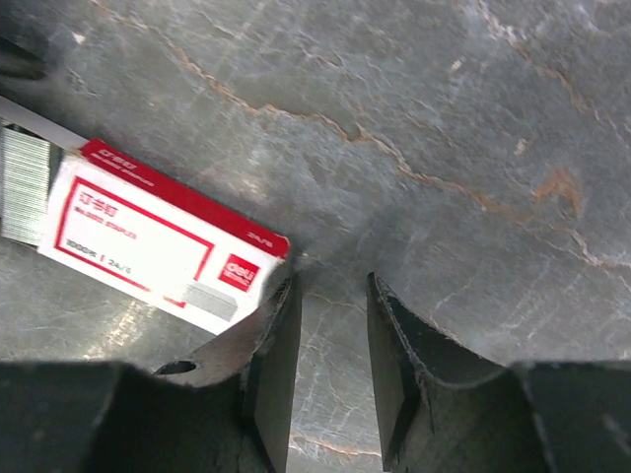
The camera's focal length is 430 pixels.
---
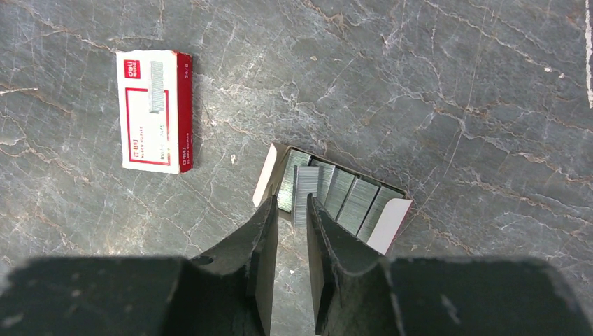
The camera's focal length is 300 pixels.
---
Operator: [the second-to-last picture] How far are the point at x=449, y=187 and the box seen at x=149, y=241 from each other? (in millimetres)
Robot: 94
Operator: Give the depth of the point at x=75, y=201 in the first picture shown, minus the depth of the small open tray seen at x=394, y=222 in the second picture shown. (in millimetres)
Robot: -34
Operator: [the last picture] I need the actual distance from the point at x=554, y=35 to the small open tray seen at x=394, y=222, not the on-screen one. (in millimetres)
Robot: 117
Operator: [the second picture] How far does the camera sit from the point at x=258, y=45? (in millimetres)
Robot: 167
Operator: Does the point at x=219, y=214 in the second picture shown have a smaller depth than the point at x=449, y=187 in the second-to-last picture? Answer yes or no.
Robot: No
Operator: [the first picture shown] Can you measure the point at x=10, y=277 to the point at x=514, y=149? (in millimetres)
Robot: 178
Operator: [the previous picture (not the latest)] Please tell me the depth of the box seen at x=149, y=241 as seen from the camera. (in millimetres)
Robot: 129
